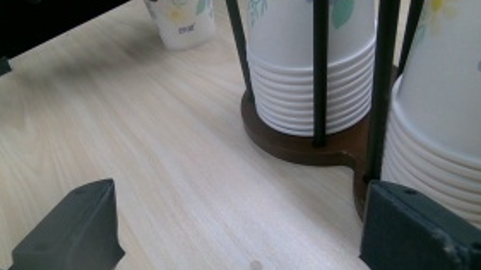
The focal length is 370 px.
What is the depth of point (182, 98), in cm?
29.9
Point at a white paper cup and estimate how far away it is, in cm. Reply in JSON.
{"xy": [184, 12], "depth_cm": 32.7}
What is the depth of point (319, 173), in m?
0.21
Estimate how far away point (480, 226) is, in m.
0.14
